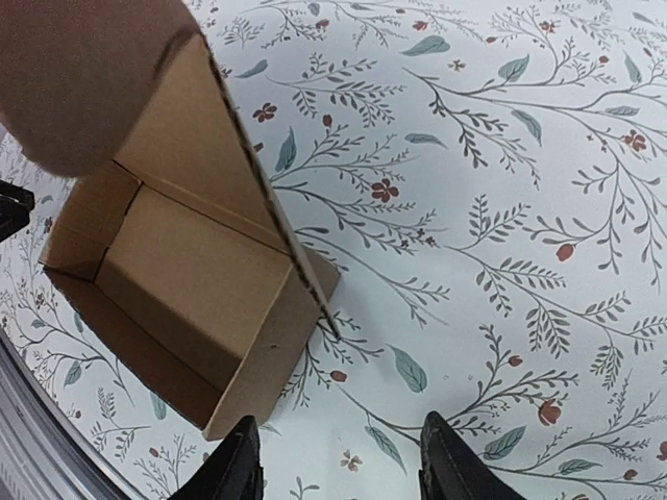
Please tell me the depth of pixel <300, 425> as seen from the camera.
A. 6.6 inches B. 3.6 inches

A

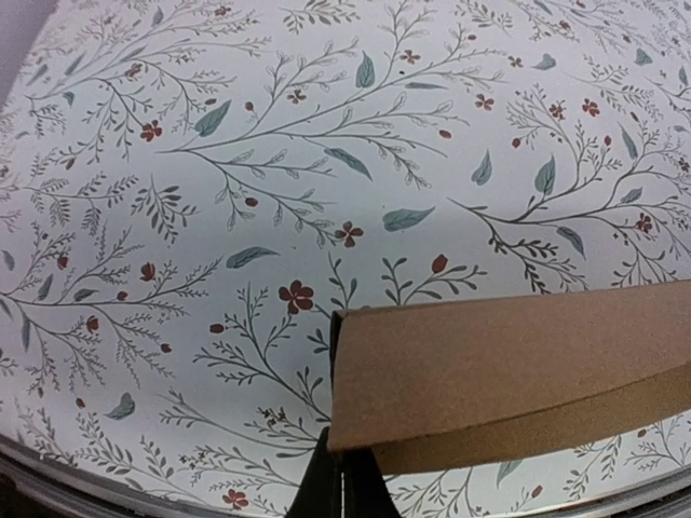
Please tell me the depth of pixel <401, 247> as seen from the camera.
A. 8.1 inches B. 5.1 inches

A

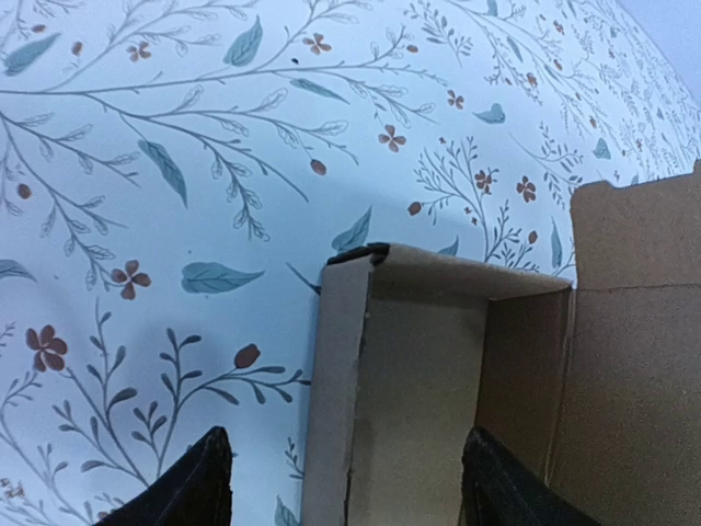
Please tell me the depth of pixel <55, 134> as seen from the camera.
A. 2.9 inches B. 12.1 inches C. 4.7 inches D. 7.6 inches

C

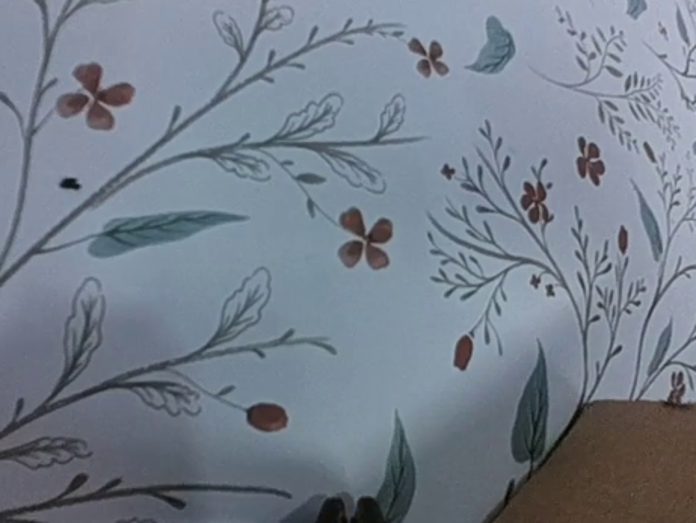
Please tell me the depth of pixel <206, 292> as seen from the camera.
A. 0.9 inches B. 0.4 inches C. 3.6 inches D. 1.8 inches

C

